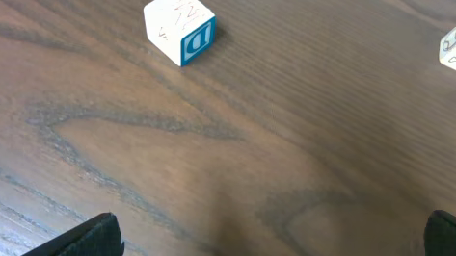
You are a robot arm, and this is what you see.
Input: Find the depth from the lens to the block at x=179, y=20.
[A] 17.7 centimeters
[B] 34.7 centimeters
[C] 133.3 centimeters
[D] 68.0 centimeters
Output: A
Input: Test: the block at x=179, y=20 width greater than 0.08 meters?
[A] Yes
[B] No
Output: B
